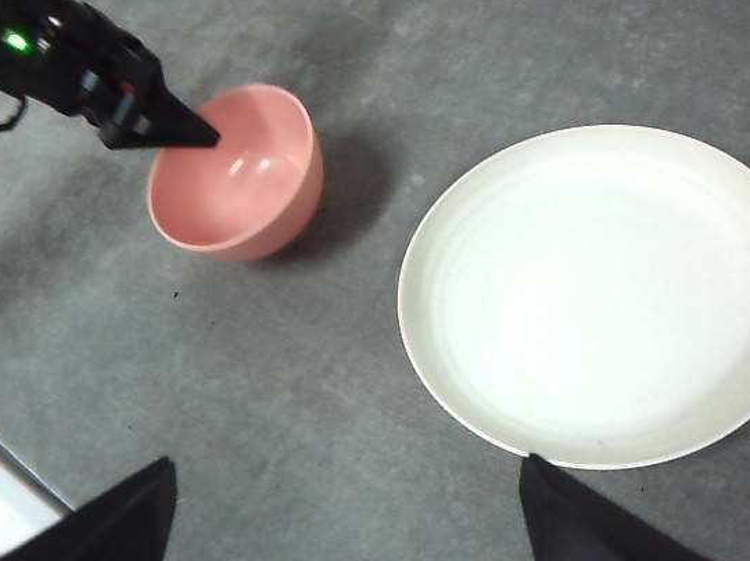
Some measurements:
> I want to know the distance between the gripper fingertips and the white plate located at (591,280). In millimeters, please. Reply in plain English.
Straight-line range from the fingertips to the white plate located at (591,280): 267 millimeters.
> How far from the tips of my gripper is the bowl located at (236,200)? In millimeters, please. Use a full sentence.
The bowl located at (236,200) is located 360 millimeters from the end effector's fingertips.
